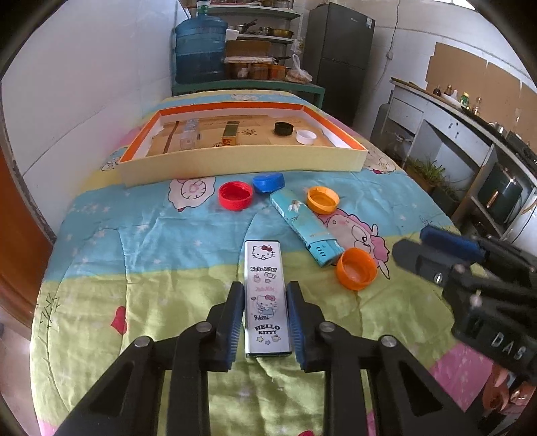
**Distance, the orange cap at column 356, row 268 to the teal box at column 304, row 223? Give it in inches. Reply in plain English.**
They're about 2.1 in apart.

**At what distance from the camera does the red cap at column 236, row 195 appear? Give it in inches. Reply in plain English.**
Depth: 7.4 in.

**Tell me how long the blue cap at column 269, row 183 is, end to end. Give it in inches. Reply in plain English.**
That's around 1.2 in.

**What is the distance between the camera and the white cap at column 306, row 137? Give it in inches. Reply in plain English.**
Roughly 11.5 in.

**Checking: how far is the orange cap at column 356, row 268 from my camera right now? Give it in inches. Reply in plain English.**
5.6 in or so.

**Tell me the distance from the camera to the black cap at column 284, row 128. Give it in inches. Reply in plain English.**
Maybe 11.4 in.

**I'd like to know the distance between the gold box at column 230, row 133 and the Hello Kitty tin at column 267, row 298. Give it in inches. Reply in plain English.**
Around 8.6 in.

**Would you say the blue cap at column 269, row 183 is wider than 2 in?**
No.

